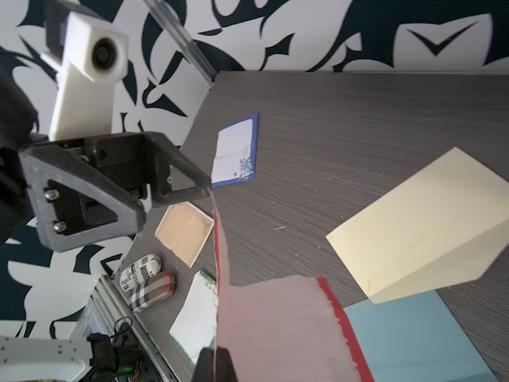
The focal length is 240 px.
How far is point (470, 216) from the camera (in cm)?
32.8
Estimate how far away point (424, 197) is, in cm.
36.6
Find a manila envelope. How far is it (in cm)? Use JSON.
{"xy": [425, 240], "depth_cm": 34.9}
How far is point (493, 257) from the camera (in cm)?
28.8
